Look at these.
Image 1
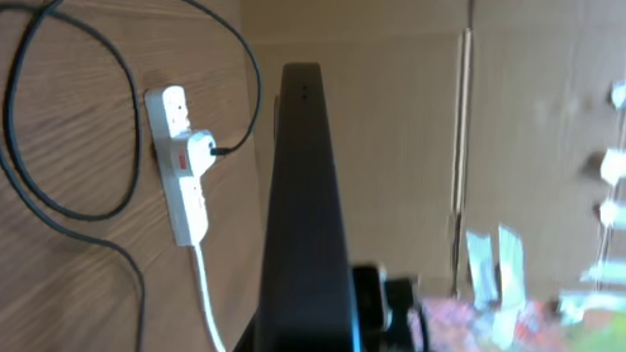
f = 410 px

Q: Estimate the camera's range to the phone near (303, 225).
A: 0.077 meters.
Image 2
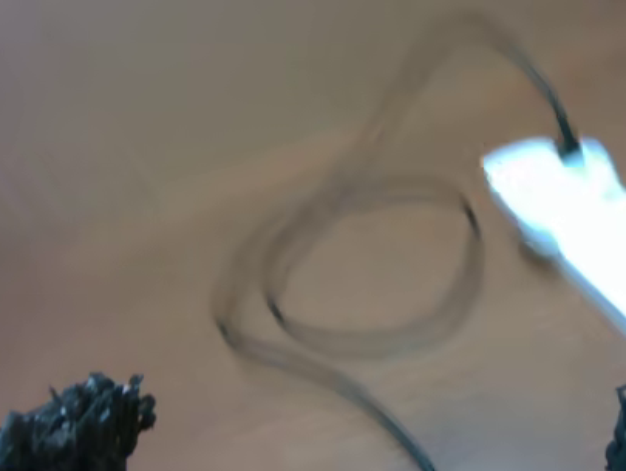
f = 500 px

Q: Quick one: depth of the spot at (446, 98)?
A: 0.578 meters.
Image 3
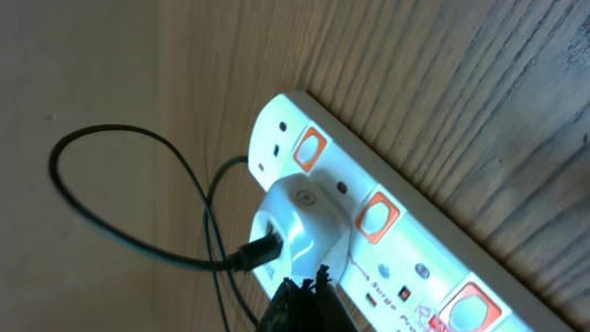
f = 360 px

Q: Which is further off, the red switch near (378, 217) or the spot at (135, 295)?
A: The spot at (135, 295).
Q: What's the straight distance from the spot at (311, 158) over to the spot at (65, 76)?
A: 0.347 meters.
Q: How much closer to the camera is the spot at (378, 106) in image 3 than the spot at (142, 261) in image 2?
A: 0.363 meters.
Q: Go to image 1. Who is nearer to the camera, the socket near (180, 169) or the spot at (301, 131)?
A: The spot at (301, 131).
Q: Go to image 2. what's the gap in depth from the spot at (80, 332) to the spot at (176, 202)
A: 0.153 meters.
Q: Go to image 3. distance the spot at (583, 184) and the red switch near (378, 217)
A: 0.080 meters.
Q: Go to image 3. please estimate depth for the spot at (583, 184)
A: 0.118 meters.
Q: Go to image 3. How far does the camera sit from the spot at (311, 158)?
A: 0.197 meters.
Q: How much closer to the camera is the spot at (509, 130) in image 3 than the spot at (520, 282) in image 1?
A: 0.810 meters.
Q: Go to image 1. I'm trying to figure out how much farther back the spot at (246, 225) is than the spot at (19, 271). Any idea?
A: 0.535 meters.
